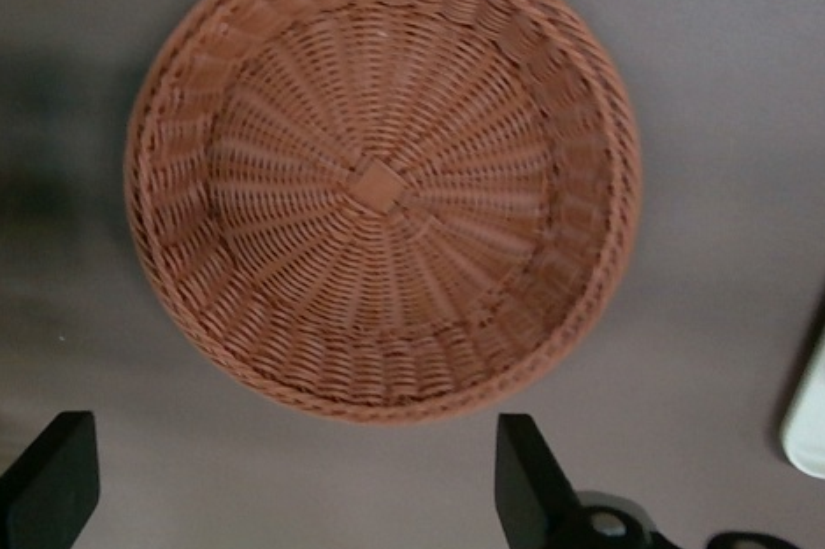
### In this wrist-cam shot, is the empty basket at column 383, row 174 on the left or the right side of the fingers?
Hmm, right.

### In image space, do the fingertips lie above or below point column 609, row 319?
The fingertips appear below point column 609, row 319 in the picture.

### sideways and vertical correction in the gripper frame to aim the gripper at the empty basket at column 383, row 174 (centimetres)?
Move 3.3 cm to the right and 2.7 cm up.

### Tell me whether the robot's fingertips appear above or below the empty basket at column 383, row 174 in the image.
The robot's fingertips appear below the empty basket at column 383, row 174 in the image.

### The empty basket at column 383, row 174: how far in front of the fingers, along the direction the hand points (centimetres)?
Estimated 27.2 cm.

